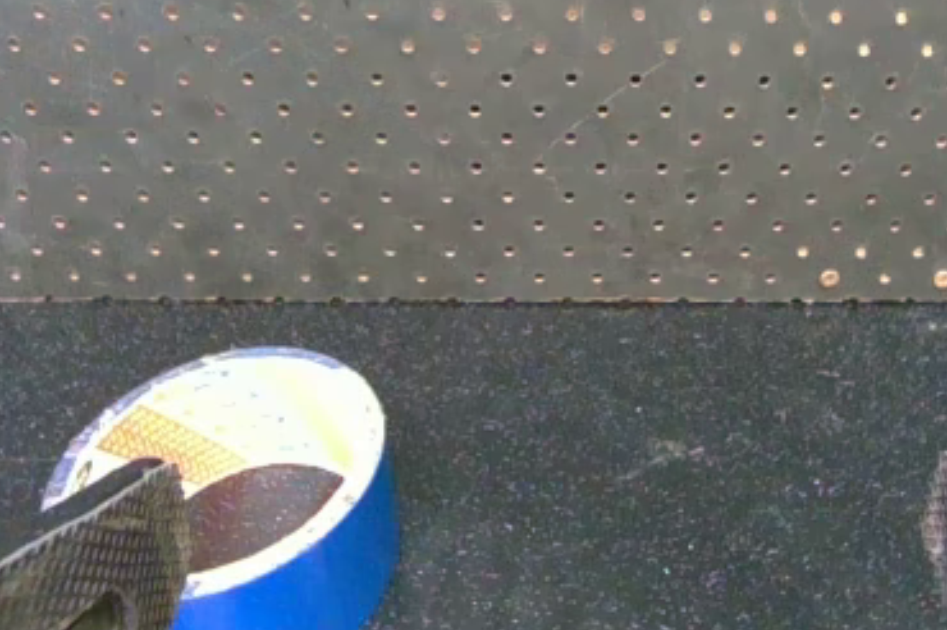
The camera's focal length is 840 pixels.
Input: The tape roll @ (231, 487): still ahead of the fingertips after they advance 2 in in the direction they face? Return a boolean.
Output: True
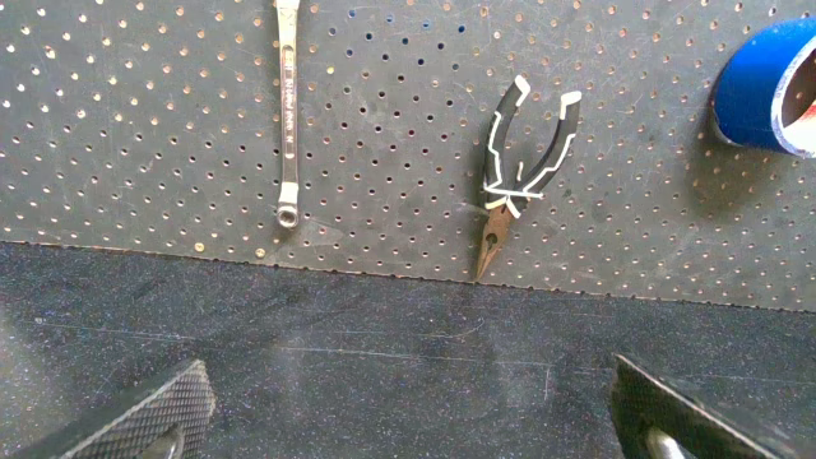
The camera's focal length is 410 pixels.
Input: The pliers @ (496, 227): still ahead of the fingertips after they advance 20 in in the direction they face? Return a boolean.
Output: False
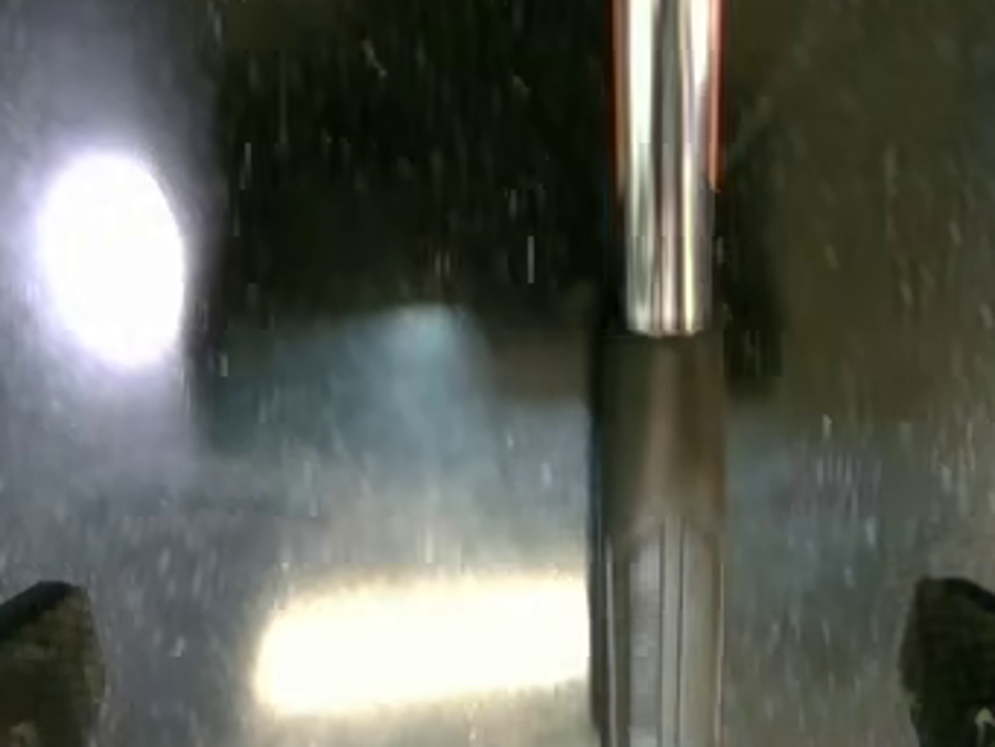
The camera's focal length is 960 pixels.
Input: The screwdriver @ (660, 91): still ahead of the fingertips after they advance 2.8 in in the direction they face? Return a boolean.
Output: False
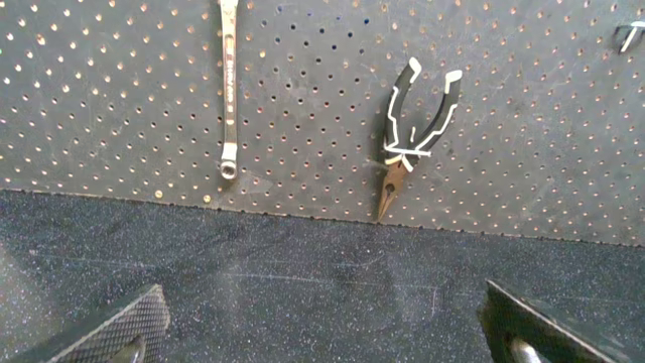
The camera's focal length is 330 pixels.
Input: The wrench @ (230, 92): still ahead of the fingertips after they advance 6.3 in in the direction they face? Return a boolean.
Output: True
